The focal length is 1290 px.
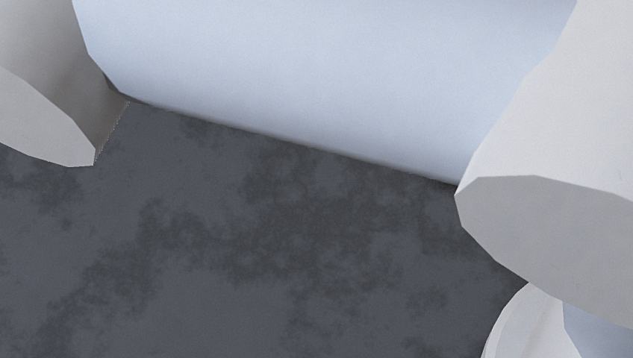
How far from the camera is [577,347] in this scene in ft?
1.512

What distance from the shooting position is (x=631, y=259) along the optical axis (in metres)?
0.311

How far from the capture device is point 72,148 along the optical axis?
40.0cm

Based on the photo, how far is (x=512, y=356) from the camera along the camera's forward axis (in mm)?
570

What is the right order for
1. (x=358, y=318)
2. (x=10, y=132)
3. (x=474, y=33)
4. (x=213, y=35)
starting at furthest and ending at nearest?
1. (x=358, y=318)
2. (x=10, y=132)
3. (x=213, y=35)
4. (x=474, y=33)

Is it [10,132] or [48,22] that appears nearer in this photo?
[48,22]

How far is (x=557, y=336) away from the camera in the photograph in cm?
47.4

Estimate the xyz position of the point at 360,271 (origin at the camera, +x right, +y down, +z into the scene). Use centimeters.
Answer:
(2.1, 4.4, 62.1)

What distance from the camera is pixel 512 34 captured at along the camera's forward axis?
31.9 cm

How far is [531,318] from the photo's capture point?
0.576 metres

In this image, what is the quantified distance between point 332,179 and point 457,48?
317mm

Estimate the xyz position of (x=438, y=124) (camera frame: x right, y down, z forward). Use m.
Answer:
(0.031, -0.014, 0.331)

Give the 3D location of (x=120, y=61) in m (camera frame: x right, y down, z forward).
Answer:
(-0.056, -0.034, 0.370)

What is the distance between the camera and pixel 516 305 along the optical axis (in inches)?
22.79

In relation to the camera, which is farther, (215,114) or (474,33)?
(215,114)

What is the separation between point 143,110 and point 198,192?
53mm

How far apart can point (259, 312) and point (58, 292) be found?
9.7cm

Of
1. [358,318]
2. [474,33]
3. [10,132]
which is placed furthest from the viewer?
[358,318]

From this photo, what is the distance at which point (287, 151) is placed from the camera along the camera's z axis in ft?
2.112

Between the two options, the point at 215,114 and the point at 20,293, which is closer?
the point at 215,114

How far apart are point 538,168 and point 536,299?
297mm

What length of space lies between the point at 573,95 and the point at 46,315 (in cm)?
37.8

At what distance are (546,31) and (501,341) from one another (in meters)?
0.279
